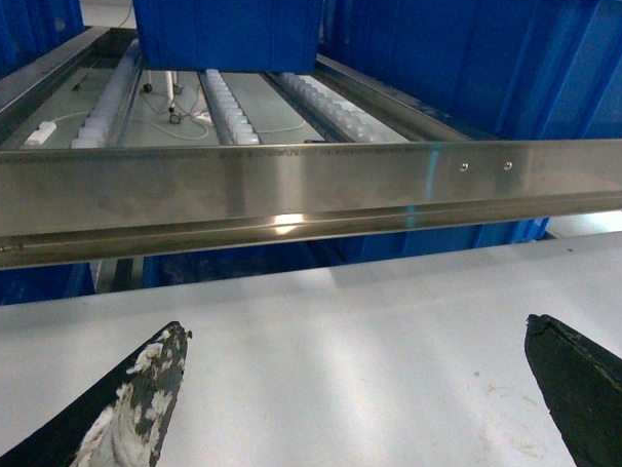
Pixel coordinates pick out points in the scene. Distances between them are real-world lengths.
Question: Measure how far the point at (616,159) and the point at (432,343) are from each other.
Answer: 306 millimeters

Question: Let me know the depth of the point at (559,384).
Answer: 89 millimeters

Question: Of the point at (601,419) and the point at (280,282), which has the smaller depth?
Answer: the point at (601,419)

